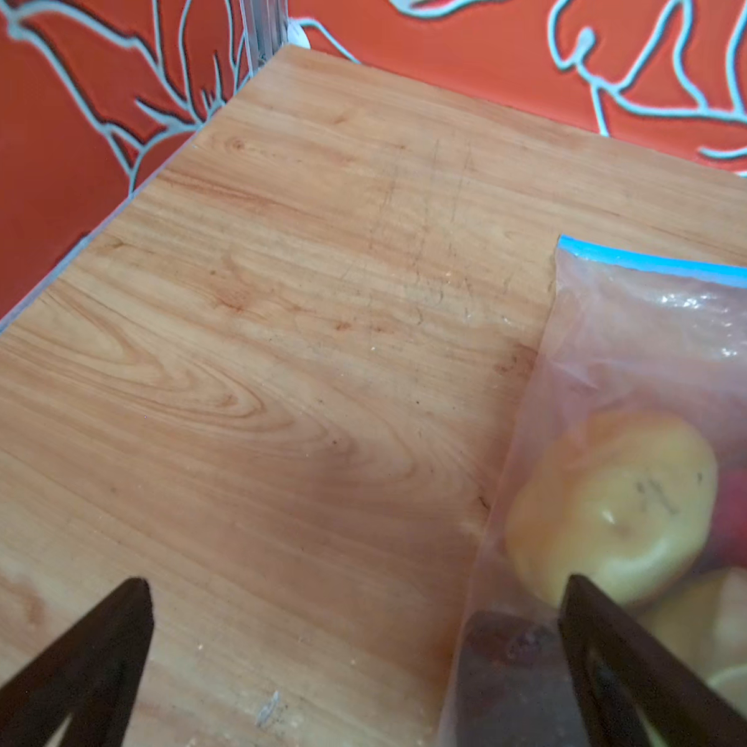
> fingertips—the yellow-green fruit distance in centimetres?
11.0 centimeters.
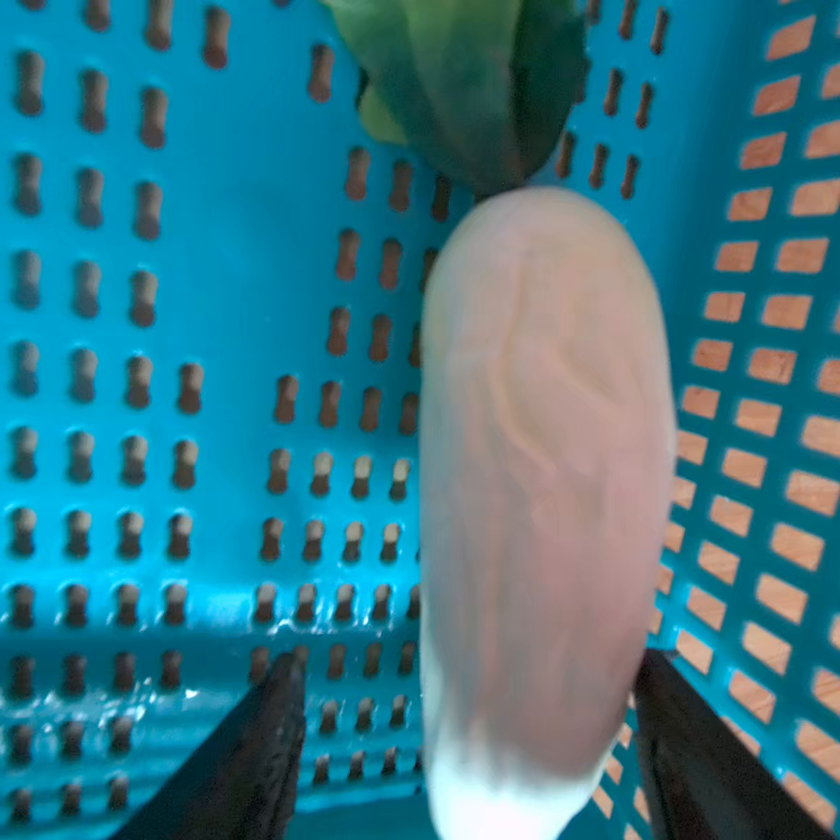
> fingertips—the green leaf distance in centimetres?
10.2 centimeters.
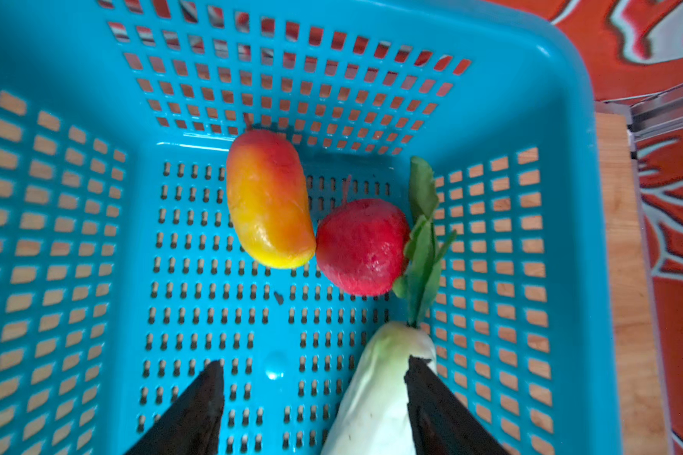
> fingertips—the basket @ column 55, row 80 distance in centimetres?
16.0 centimeters.
